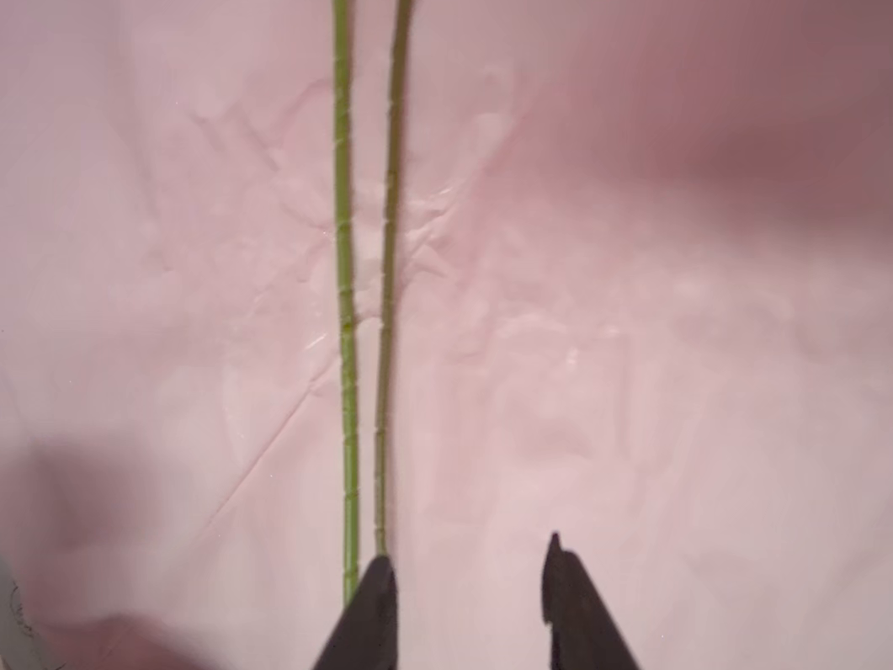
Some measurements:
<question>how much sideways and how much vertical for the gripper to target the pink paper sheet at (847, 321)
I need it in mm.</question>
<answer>right 103 mm / up 6 mm</answer>
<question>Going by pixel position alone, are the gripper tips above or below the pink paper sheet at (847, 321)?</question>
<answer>below</answer>
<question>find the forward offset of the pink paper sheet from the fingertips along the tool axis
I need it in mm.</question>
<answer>67 mm</answer>
